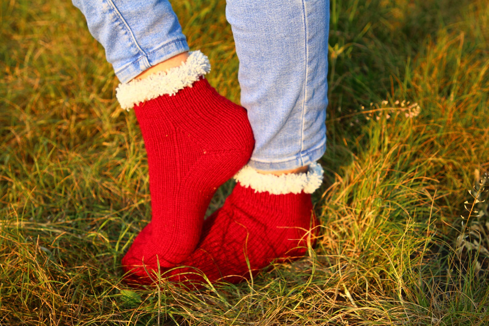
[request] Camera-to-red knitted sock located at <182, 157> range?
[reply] 68.3 cm
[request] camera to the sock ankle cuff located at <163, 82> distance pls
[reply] 64.0 cm
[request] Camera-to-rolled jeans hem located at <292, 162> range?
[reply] 67.2 cm
